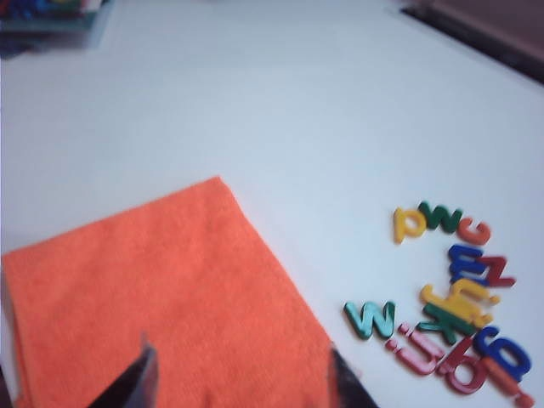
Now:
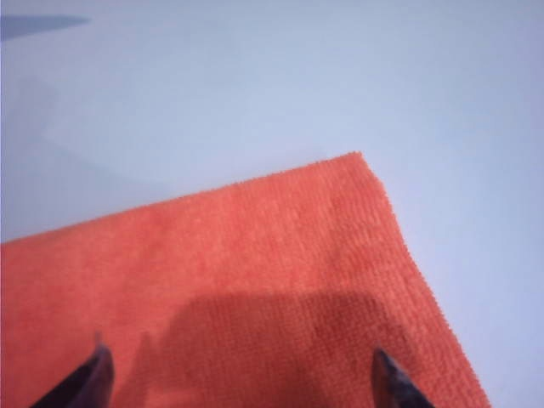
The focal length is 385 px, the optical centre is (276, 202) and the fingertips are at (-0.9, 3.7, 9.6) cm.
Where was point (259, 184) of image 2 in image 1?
[164, 200]
